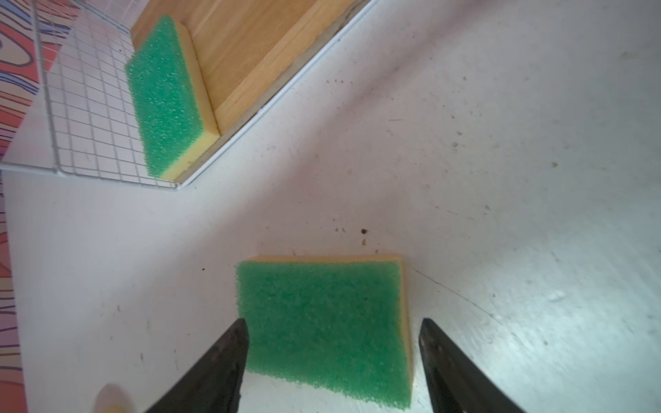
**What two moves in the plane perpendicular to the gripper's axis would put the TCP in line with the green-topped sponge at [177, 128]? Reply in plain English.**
11.9 centimeters left and 5.6 centimeters up, then it's aligned.

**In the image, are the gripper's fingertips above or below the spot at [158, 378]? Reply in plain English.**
In the image, the gripper's fingertips are above the spot at [158, 378].

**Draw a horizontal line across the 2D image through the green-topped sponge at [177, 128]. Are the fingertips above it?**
No.

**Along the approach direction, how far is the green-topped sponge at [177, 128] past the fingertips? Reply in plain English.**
Approximately 12.1 centimeters.

